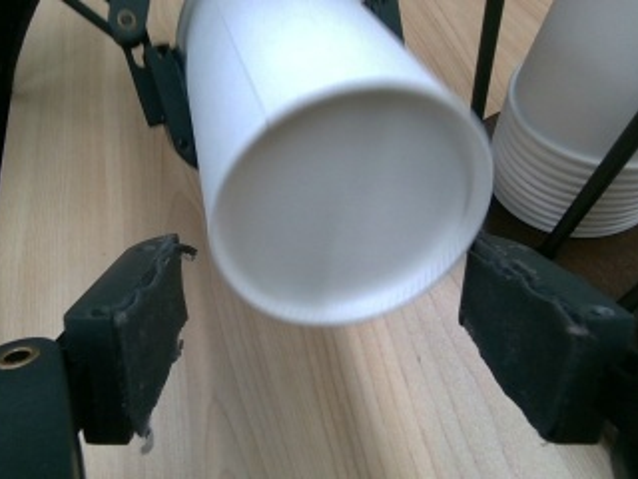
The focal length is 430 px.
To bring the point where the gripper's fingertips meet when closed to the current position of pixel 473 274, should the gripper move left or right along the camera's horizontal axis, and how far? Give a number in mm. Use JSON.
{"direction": "right", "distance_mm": 32}

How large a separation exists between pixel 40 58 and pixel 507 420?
1.425ft

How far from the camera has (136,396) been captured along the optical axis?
7.0cm

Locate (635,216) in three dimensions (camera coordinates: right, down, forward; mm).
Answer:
(134, -10, 194)

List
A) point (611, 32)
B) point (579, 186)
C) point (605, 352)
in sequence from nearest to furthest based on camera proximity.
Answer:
point (605, 352) < point (611, 32) < point (579, 186)

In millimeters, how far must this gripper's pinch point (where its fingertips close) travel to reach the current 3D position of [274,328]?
108

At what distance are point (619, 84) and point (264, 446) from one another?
187 mm

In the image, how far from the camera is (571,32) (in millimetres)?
150

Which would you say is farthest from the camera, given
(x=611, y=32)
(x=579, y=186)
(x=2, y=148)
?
(x=2, y=148)

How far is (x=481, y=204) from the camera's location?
0.299 ft

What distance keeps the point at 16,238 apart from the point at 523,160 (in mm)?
288

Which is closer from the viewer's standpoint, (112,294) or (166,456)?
(112,294)

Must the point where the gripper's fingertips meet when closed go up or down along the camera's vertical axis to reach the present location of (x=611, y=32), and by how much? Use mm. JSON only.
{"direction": "up", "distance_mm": 70}

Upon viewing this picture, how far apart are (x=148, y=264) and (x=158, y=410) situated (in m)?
0.144

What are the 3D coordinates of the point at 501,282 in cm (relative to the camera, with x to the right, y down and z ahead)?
(3.5, 0.8, 8.6)

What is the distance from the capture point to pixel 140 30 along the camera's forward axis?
4.67 inches

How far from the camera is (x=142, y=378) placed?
7.2cm

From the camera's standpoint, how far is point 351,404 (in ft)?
0.621

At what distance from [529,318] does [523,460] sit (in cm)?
12.5

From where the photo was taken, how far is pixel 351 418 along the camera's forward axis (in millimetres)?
186

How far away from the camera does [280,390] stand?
7.70 inches

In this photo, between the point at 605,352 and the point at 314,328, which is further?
the point at 314,328

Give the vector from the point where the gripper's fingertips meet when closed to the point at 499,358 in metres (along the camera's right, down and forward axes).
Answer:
(0.035, 0.017, -0.024)

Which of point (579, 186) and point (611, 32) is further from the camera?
point (579, 186)

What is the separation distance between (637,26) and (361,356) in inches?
5.98

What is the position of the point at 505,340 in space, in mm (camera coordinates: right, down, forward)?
(36, 19, 86)

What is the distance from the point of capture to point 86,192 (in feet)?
0.895
